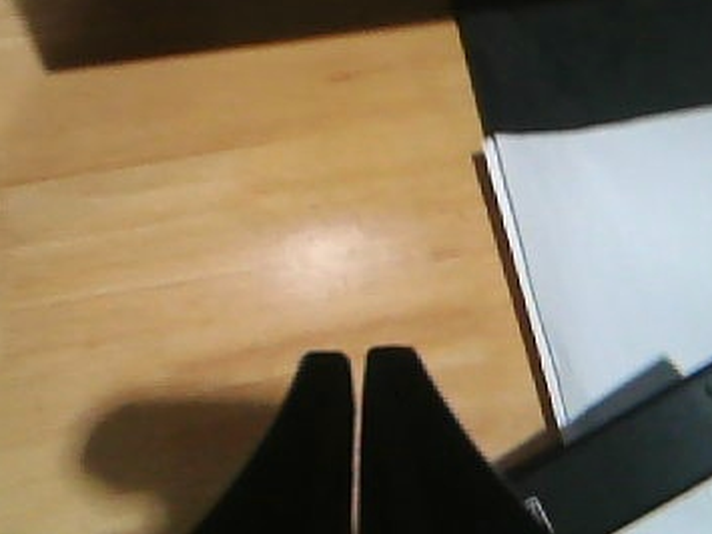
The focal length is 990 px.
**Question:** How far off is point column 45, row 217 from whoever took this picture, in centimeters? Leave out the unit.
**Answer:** 43.5

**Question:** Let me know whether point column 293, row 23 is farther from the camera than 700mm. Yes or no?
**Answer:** No

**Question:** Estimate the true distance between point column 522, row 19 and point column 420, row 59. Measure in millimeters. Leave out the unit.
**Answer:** 52

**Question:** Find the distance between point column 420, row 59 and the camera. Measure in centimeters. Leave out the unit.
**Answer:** 45.8

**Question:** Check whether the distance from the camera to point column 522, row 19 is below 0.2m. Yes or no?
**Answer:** No

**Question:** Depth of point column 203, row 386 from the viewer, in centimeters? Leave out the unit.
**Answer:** 41.3

